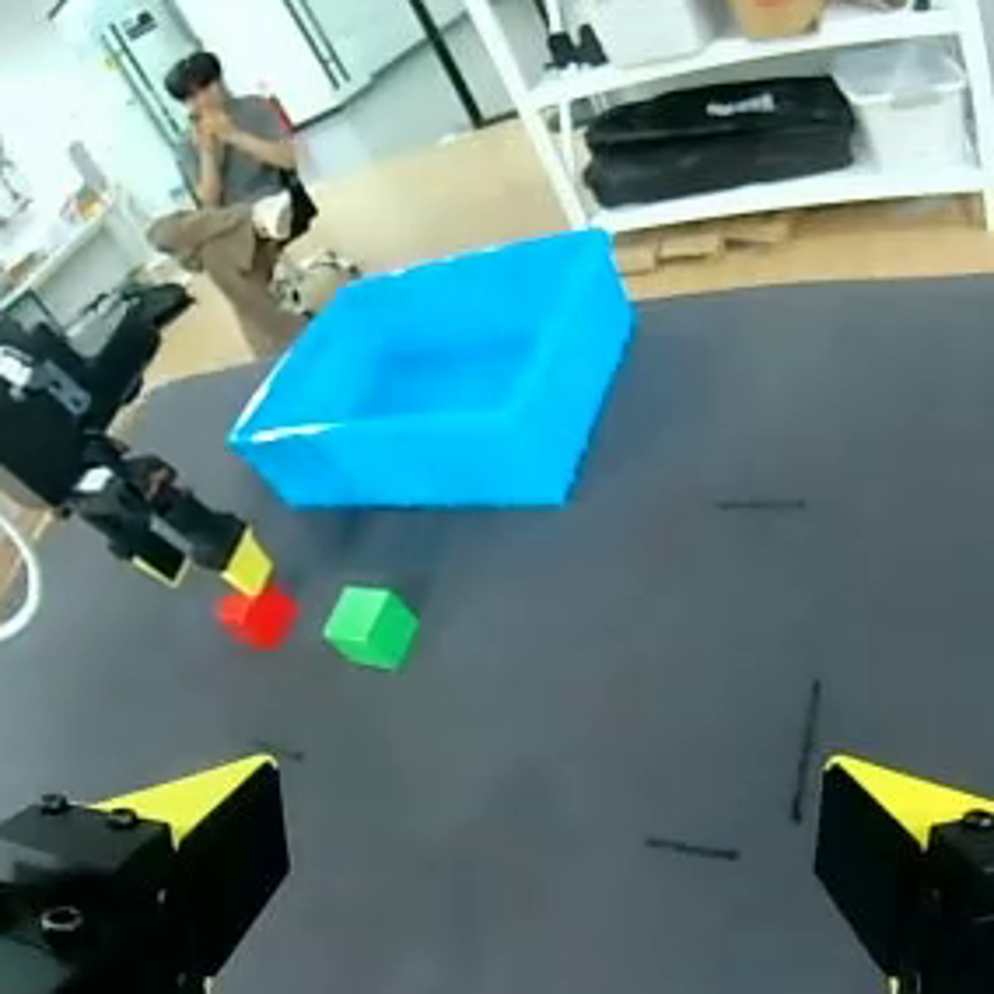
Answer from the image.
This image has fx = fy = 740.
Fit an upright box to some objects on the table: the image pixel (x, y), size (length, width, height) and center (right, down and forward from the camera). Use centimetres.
green cube: [372, 628]; [3.3, 3.3, 2.8]; [-6.3, 7.0, 37.0] cm

